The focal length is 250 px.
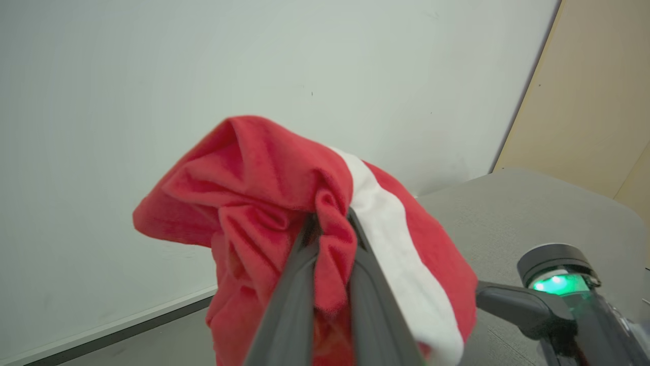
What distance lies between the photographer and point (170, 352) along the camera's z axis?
0.633 m

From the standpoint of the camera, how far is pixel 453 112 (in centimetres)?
107.3

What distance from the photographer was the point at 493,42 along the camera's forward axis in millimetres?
1031

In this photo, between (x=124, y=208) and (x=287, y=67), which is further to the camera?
(x=287, y=67)

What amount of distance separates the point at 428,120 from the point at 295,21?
65.5cm

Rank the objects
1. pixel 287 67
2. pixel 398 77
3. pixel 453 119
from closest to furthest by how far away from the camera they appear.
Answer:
pixel 287 67
pixel 398 77
pixel 453 119

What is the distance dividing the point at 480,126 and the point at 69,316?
1.683m

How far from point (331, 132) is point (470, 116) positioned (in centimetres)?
82.6

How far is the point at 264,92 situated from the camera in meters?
0.582

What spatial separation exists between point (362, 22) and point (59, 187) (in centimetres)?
76.2

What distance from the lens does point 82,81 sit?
0.396m

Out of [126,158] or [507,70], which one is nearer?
[126,158]

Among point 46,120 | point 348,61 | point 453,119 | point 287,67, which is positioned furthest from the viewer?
point 453,119

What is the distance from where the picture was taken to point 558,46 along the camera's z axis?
42.44 inches

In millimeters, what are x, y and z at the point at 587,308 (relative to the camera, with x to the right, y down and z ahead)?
(143, 63, 126)

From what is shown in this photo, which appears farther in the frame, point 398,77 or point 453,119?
point 453,119

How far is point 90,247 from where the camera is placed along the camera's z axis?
0.496 meters

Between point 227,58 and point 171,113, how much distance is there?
0.525ft

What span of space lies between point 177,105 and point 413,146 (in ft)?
2.725

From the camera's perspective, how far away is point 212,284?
70.9 centimetres

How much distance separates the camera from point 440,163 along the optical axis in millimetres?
1190

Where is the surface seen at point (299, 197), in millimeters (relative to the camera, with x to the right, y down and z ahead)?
(-9, 2, 93)

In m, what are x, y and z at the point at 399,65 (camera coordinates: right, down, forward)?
(0.243, -0.405, 0.789)
